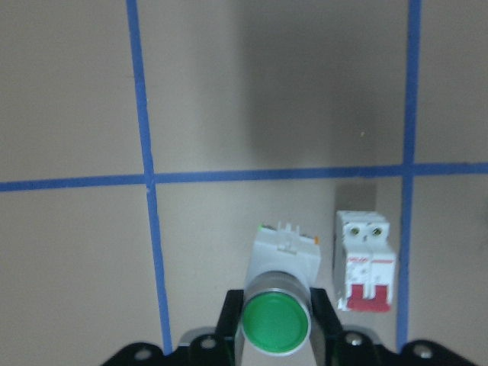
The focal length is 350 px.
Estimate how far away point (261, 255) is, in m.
0.168
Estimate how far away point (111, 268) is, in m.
0.362
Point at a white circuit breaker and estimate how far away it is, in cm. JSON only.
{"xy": [367, 264], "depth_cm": 26.5}
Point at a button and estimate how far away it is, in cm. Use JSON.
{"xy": [286, 255], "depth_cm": 16.5}
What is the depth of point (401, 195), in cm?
32.0
